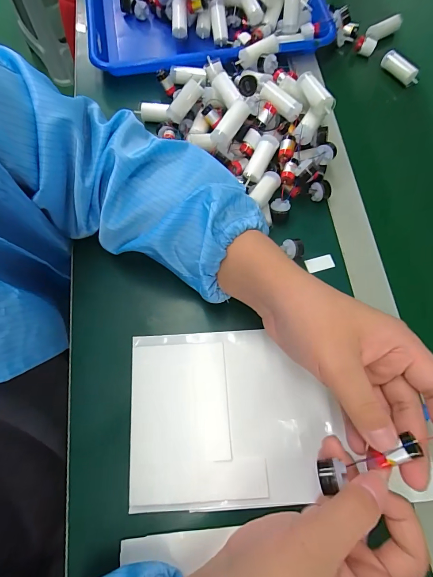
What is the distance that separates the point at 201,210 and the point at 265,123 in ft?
0.575

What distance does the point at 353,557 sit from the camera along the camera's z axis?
0.662ft

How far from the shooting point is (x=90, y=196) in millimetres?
278

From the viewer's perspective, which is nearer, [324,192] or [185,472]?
[185,472]

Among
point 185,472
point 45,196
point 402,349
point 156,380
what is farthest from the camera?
point 156,380

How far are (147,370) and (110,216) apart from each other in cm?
15.1

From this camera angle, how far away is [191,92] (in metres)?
0.377

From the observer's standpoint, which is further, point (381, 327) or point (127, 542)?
point (127, 542)

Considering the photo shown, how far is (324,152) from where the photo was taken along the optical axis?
0.358 meters

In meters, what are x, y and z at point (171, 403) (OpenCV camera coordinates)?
(-0.044, 0.111, 0.309)

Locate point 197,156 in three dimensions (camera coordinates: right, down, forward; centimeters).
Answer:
(-1.7, -12.2, 29.5)

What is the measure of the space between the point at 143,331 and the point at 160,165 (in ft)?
0.519

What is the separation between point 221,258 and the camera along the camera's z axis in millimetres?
253

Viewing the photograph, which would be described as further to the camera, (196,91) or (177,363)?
(196,91)

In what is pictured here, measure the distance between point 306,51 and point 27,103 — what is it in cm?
39.1

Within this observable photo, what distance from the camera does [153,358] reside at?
1.043 ft

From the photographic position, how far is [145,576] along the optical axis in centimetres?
22.4

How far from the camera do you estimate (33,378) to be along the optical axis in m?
0.252

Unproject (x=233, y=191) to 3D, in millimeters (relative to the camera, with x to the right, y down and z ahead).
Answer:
(13, -76, 252)

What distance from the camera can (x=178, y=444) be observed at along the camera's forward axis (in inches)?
11.61

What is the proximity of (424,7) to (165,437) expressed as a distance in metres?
1.260

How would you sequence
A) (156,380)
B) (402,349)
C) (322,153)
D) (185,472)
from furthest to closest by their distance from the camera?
(322,153)
(156,380)
(185,472)
(402,349)

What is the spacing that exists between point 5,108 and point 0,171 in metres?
0.043
